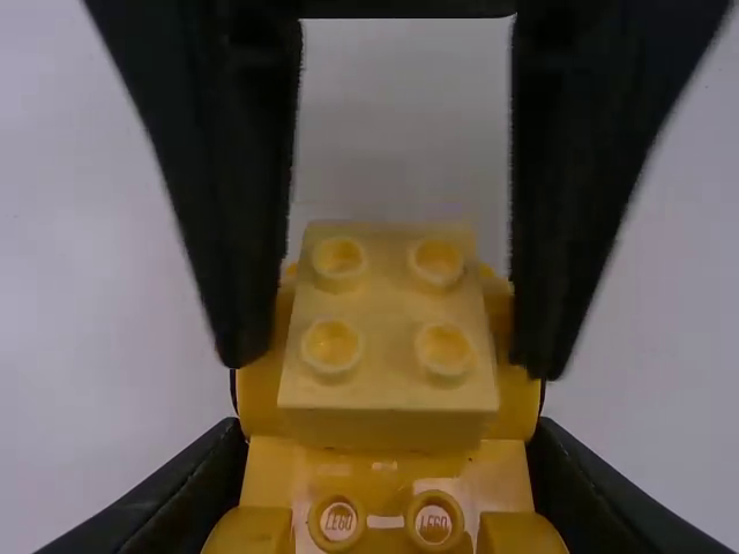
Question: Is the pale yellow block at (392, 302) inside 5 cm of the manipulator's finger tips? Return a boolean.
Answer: true

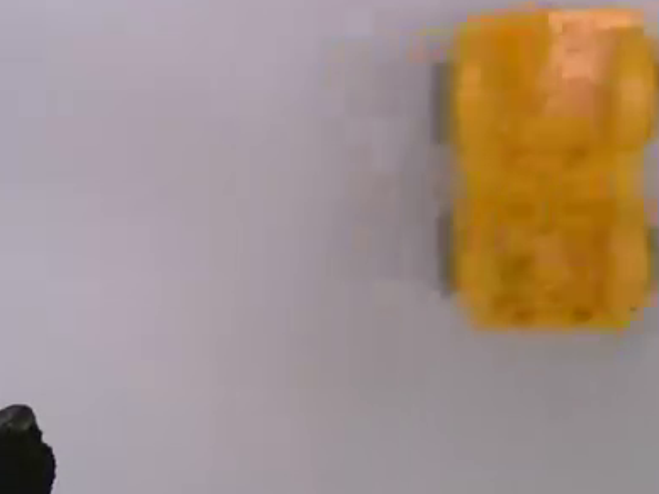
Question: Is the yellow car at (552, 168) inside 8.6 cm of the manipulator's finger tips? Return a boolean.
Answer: false

